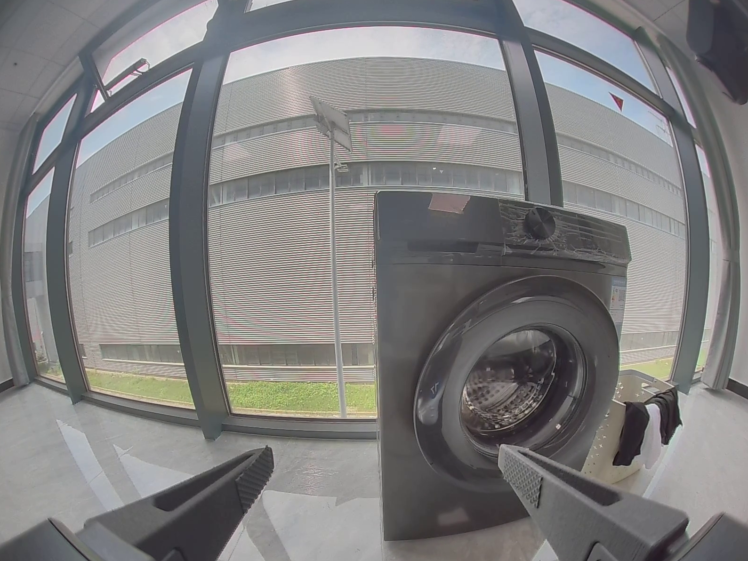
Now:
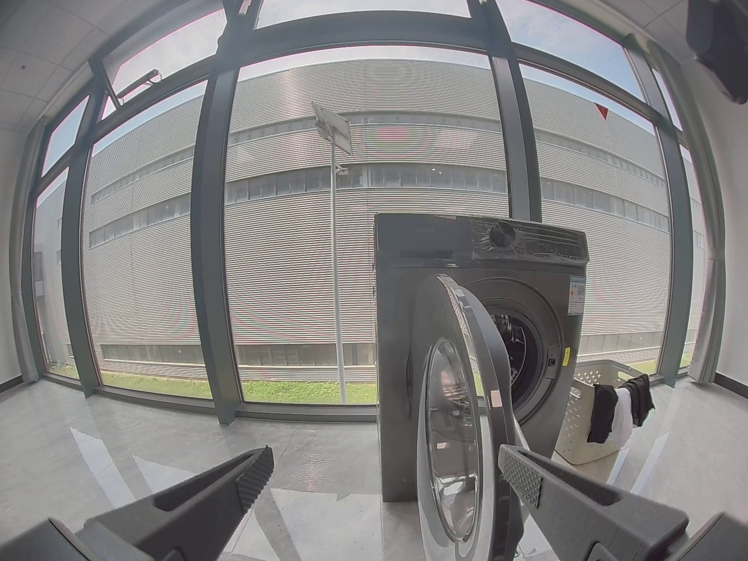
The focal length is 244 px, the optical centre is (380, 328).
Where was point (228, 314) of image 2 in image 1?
[213, 318]
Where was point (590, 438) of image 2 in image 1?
[616, 461]
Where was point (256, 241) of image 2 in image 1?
[242, 237]
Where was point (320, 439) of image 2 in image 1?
[314, 459]
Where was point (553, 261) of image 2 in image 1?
[595, 260]
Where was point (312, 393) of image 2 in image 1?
[305, 405]
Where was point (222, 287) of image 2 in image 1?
[206, 289]
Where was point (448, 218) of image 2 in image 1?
[471, 199]
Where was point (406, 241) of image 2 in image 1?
[417, 228]
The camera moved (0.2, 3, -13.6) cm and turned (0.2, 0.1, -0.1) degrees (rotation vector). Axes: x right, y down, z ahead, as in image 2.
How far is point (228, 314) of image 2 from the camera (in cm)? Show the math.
In image 1: (213, 318)
Lens distortion: too large to triangulate
Depth by eye ≈ 112.1 cm
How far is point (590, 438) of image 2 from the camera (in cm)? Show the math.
In image 1: (616, 461)
Lens distortion: too large to triangulate
Depth by eye ≈ 63.8 cm
